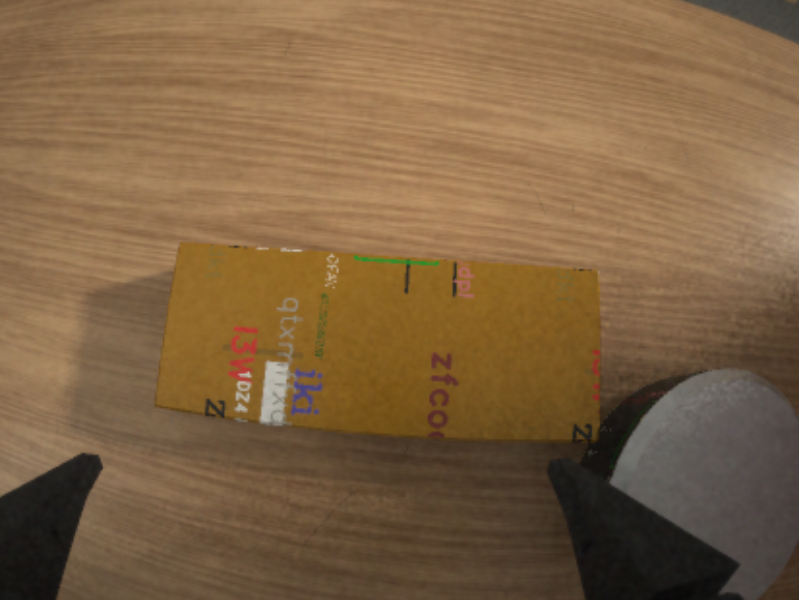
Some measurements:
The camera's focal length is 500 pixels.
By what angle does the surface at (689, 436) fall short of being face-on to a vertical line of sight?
about 0°
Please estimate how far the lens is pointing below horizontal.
about 78°
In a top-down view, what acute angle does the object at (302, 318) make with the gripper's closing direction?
about 5°
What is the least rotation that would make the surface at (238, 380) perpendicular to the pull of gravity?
about 0°
